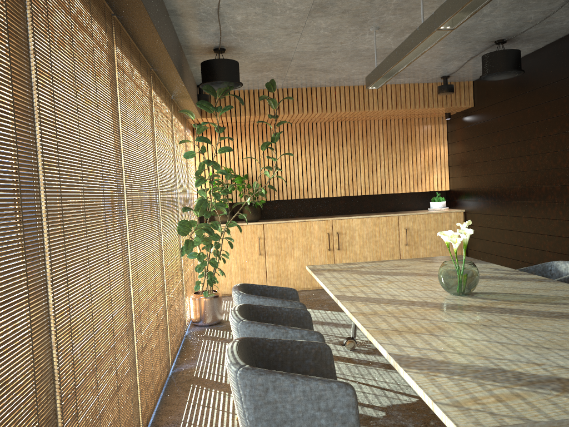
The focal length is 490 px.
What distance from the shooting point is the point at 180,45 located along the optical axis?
18.2 ft

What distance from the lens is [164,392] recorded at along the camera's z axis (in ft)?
14.8

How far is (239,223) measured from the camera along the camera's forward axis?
8836 millimetres

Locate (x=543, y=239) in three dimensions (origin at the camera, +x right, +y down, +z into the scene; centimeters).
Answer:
(354, 36, 674)

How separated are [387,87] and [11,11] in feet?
23.5

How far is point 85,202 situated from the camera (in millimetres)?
2583

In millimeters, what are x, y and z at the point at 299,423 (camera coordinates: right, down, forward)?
(74, 1016, 2379)

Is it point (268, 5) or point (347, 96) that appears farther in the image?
point (347, 96)

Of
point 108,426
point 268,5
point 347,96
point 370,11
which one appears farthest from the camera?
point 347,96

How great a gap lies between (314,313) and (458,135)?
4.50 meters

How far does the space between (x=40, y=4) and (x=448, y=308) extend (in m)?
2.89

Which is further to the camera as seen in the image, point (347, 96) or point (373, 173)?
point (373, 173)

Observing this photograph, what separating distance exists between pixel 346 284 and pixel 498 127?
4.83 metres

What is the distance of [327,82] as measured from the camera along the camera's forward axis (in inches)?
312

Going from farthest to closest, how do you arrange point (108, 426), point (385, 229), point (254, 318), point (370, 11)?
1. point (385, 229)
2. point (370, 11)
3. point (254, 318)
4. point (108, 426)

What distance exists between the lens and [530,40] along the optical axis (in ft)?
20.3

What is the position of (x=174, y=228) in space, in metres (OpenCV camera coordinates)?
(-1.31, 0.18, 5.86)

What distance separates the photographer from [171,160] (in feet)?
19.6

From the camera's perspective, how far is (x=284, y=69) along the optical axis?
691cm

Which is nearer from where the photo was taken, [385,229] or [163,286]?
[163,286]

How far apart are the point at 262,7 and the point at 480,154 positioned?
5.22m

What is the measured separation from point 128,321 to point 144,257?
0.76 m

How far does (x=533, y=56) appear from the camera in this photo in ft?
22.0
